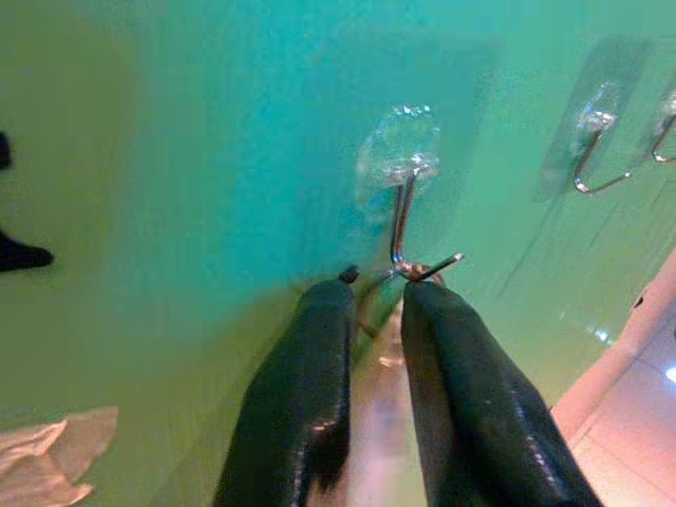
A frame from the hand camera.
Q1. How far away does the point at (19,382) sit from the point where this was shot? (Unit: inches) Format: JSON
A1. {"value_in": 2.9}

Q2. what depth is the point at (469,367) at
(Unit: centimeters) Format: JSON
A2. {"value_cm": 6.9}

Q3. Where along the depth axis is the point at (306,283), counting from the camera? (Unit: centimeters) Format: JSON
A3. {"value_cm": 10.1}

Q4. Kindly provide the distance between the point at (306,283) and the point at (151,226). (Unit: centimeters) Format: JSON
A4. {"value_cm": 3.9}

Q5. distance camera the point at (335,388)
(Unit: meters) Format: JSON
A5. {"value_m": 0.070}

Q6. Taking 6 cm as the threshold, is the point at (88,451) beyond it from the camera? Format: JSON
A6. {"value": true}

